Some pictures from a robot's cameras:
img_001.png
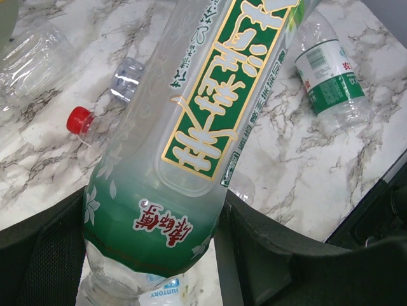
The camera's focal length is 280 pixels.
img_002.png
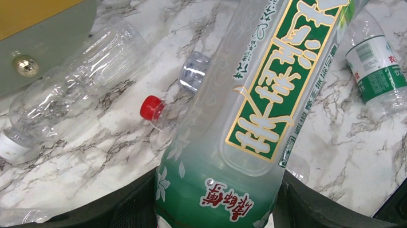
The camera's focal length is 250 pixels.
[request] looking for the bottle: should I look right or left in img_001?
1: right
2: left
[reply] 1: right
